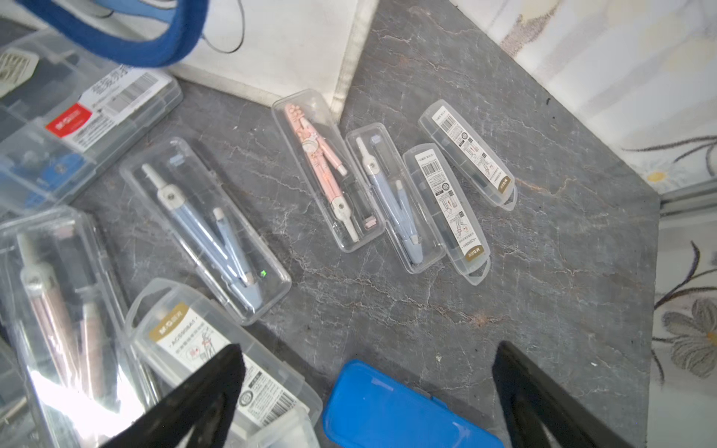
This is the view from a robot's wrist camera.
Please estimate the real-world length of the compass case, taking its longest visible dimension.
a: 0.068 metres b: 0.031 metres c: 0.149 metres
c: 0.149 metres
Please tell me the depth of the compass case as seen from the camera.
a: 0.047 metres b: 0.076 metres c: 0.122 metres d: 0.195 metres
d: 0.195 metres
